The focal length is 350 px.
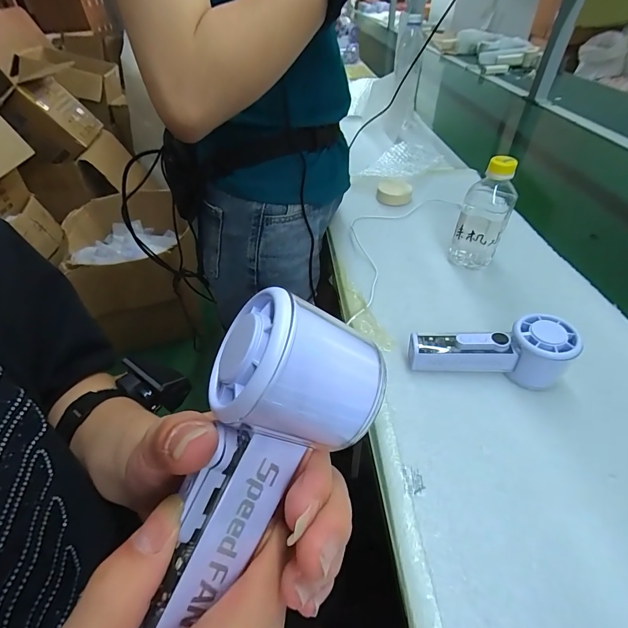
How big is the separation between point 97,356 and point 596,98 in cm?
150.3

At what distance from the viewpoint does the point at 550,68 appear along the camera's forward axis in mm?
1036

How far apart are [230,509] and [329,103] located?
1.562 feet

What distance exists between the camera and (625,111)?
99.2 centimetres

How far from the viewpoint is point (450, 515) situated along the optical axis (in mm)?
276

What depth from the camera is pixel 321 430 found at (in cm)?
14.8

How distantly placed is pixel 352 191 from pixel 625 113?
95.0 cm

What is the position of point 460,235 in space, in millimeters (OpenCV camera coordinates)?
(198, -107, 470)

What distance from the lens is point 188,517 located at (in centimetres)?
13.9

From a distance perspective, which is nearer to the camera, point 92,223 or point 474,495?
point 474,495

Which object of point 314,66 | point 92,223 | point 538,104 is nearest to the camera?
point 314,66

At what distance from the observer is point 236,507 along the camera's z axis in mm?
140

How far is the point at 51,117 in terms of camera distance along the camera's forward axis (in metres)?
1.519

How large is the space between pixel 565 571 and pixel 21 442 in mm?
373

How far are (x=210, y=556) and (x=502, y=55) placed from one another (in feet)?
5.947

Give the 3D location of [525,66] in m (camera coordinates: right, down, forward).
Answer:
(0.808, -0.945, 1.328)

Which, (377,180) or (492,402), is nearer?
(492,402)

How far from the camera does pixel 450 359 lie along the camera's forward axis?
353 millimetres

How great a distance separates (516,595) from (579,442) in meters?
0.150

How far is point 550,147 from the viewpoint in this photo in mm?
924

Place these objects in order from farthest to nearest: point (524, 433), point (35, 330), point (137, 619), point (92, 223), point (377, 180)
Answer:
point (92, 223), point (377, 180), point (524, 433), point (35, 330), point (137, 619)

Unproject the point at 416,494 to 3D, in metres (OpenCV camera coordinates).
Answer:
(0.084, 0.149, 0.287)
